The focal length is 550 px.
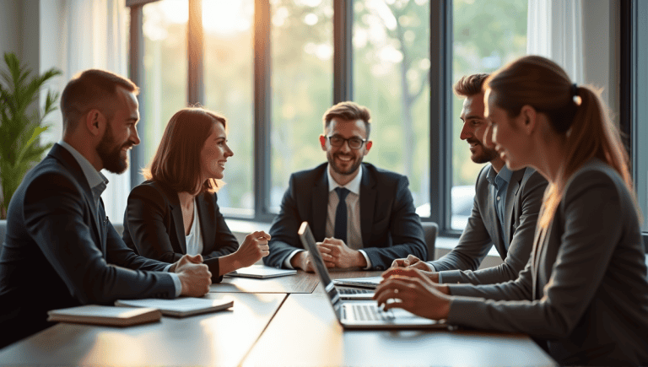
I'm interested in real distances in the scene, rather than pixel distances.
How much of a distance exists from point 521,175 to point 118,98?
5.10 feet

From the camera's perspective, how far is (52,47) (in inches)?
221

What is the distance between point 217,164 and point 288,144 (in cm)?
241

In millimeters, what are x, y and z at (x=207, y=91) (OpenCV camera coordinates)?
(-1163, -922, 5543)

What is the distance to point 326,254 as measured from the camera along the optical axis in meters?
2.48

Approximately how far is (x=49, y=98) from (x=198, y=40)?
147 centimetres

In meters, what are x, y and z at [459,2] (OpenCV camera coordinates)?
(0.97, -1.30, 3.98)

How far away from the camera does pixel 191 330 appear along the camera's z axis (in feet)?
4.56

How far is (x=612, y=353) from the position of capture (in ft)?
4.21

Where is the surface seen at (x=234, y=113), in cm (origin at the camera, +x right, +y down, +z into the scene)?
(-87, -68, 538)

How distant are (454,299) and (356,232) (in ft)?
5.39

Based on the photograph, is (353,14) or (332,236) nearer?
(332,236)

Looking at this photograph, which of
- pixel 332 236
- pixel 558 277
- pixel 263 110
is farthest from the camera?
pixel 263 110

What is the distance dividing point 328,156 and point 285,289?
1.27 meters

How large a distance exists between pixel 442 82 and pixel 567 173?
8.77ft

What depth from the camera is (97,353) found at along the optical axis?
1.19m

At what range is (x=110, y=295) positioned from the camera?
1.59 metres

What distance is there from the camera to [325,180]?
3.07 m

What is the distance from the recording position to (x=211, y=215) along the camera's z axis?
2793 mm

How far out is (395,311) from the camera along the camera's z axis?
153cm

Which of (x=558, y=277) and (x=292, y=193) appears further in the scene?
(x=292, y=193)

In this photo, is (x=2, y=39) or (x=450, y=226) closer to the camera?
(x=450, y=226)

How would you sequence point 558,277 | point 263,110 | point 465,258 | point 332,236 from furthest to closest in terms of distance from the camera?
point 263,110, point 332,236, point 465,258, point 558,277
